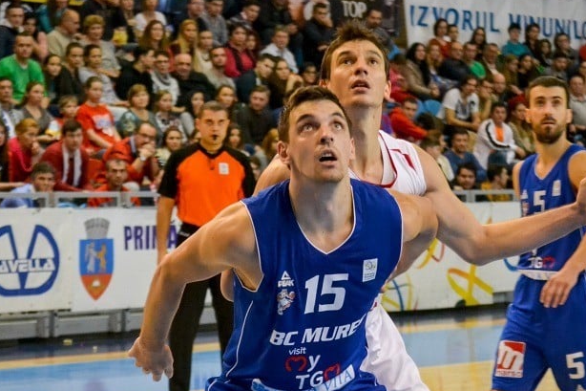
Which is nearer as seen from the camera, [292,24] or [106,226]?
[106,226]

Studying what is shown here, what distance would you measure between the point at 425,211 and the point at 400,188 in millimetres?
477

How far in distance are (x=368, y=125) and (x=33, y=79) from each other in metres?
9.61

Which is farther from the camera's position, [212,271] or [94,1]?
[94,1]

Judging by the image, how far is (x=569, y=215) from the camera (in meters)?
4.94

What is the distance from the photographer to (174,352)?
9121mm

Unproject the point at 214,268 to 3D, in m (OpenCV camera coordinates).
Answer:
(-0.29, 0.26, 4.36)

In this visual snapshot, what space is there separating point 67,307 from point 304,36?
23.8ft

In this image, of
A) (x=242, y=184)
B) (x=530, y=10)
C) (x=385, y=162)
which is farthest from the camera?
(x=530, y=10)

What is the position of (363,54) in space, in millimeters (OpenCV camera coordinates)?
(302, -609, 5208)

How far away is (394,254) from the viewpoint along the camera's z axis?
451 centimetres

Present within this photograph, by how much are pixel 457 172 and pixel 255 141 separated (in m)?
3.30

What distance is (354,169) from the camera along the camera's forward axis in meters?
5.26

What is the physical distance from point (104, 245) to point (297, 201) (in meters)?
8.81

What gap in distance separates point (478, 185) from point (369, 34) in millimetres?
12203

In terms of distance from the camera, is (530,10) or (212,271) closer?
(212,271)

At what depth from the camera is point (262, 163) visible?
1476 cm

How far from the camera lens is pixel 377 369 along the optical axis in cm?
513

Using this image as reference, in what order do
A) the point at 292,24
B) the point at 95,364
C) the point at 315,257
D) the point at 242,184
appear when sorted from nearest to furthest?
1. the point at 315,257
2. the point at 242,184
3. the point at 95,364
4. the point at 292,24

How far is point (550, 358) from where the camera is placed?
6.58 m

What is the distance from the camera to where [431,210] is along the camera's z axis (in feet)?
15.7

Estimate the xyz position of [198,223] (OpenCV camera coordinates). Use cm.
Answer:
(-73, 21, 933)

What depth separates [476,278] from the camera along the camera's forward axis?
16.7 meters
